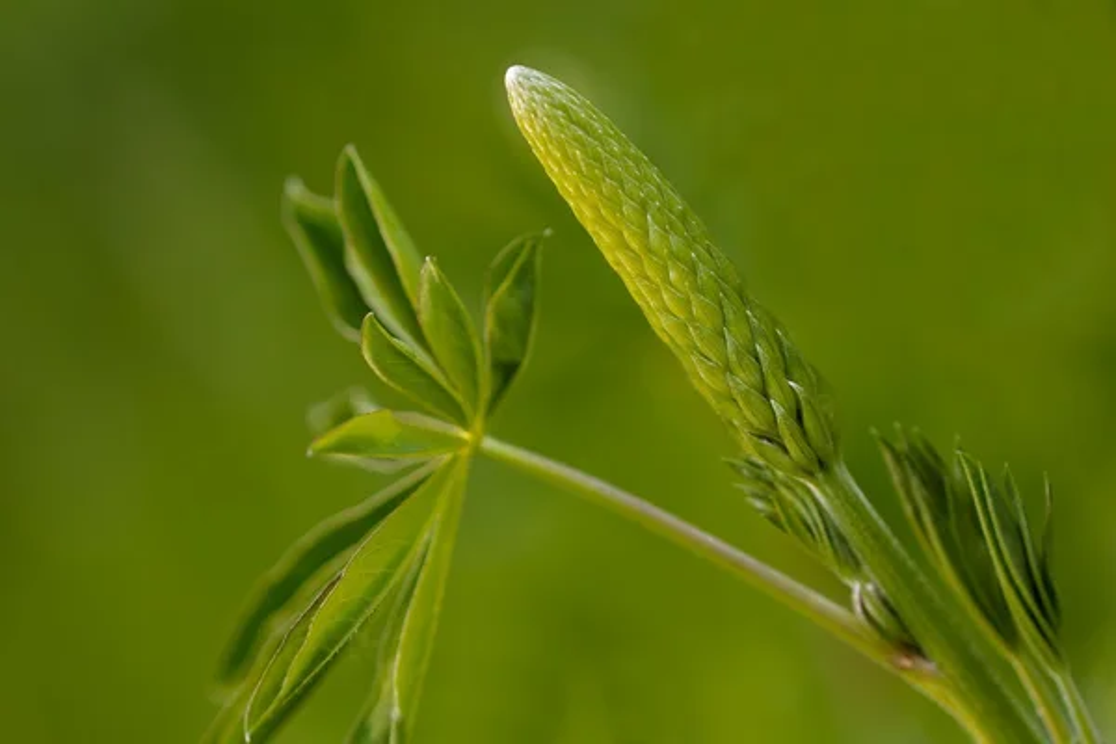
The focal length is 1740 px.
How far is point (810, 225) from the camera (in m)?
0.329
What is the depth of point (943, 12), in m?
0.306
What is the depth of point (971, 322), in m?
0.312
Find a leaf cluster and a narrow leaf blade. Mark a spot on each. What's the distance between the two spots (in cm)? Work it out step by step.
Leaf cluster: at (981, 542), depth ≈ 21.3 cm
Narrow leaf blade: at (343, 609), depth ≈ 22.4 cm
Gap across the image ≈ 8.0 cm
Depth gap = 22.4 - 21.3 = 1.1 cm
Distance = √(gap across the image² + depth gap²) = √(8.0² + 1.1²) = 8.1 cm
